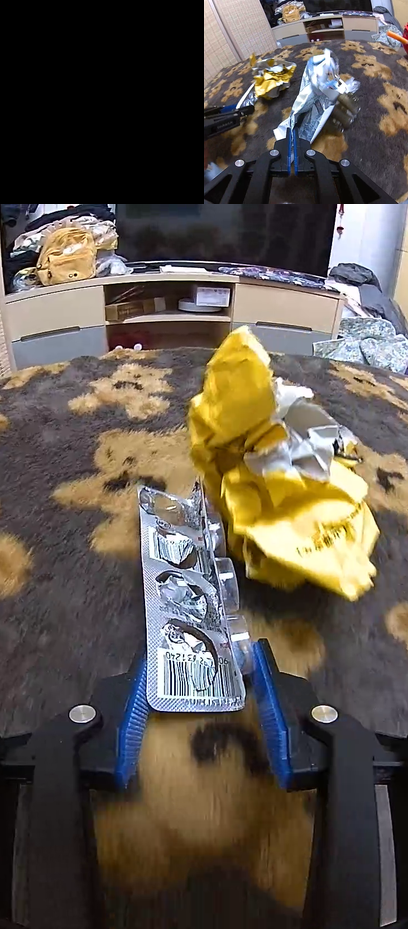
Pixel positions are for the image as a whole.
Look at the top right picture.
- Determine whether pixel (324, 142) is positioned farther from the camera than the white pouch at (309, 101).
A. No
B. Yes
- B
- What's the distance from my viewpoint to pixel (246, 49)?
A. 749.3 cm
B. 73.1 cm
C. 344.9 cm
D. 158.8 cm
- B
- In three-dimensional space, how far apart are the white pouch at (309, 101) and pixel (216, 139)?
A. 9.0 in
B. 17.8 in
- A
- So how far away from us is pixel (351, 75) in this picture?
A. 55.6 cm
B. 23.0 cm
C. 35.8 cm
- B
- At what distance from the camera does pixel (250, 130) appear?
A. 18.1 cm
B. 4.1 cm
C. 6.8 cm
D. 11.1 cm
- A
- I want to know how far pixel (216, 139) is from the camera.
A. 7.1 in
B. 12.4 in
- A
